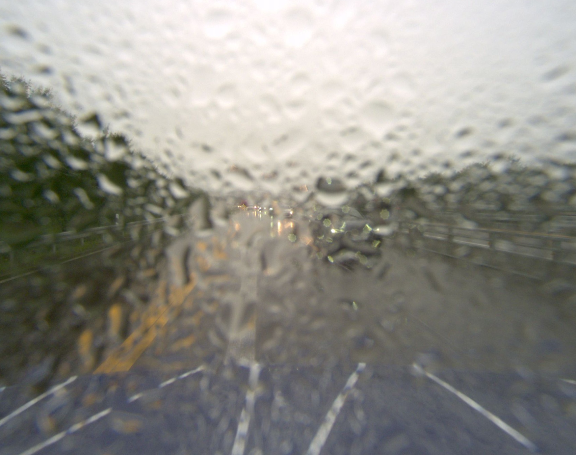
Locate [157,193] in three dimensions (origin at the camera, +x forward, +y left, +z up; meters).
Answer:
(39.24, 17.70, 4.51)

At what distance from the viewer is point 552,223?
559 inches

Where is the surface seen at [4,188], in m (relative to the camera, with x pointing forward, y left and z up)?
(11.49, 11.75, 1.59)

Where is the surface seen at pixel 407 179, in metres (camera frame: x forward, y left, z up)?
(81.05, -29.64, 12.35)

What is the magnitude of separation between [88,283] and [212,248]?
573 cm

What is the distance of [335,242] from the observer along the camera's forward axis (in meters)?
10.5

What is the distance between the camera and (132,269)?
8.17 metres

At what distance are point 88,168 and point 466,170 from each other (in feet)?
194

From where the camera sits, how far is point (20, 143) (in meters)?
12.7

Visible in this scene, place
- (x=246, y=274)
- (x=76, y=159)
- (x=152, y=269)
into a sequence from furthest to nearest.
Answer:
(x=76, y=159) → (x=152, y=269) → (x=246, y=274)

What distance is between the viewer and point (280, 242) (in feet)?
45.5

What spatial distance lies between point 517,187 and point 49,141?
56392mm

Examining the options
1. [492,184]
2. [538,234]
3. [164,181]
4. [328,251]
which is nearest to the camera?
[328,251]

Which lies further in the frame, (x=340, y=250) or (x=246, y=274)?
(x=340, y=250)

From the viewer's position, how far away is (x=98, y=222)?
63.4 ft

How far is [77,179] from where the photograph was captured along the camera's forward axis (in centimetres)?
1826

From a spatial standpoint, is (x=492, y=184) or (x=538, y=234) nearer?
(x=538, y=234)

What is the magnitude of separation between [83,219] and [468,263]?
1928 cm

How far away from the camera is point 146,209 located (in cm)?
3336

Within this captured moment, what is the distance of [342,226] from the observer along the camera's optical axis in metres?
10.5

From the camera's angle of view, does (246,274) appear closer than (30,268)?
Yes

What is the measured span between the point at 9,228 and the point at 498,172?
198 feet

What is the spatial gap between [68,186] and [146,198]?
1556 cm
